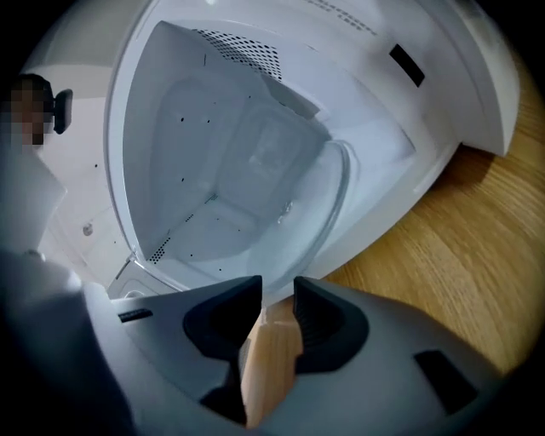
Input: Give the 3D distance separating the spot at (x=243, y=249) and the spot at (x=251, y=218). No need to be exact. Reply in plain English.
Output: Measured point to point, the spot at (x=243, y=249) and the spot at (x=251, y=218) are 0.11 meters apart.
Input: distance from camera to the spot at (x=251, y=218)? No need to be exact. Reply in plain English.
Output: The image puts the spot at (x=251, y=218) at a depth of 0.37 meters.
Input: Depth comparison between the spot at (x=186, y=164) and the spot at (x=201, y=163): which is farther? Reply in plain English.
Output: Of the two, the spot at (x=186, y=164) and the spot at (x=201, y=163), the farther is the spot at (x=201, y=163).
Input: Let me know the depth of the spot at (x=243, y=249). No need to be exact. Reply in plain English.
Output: In this image, the depth of the spot at (x=243, y=249) is roughly 0.29 meters.
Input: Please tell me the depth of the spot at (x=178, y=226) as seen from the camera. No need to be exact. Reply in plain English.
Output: In this image, the depth of the spot at (x=178, y=226) is roughly 0.22 meters.
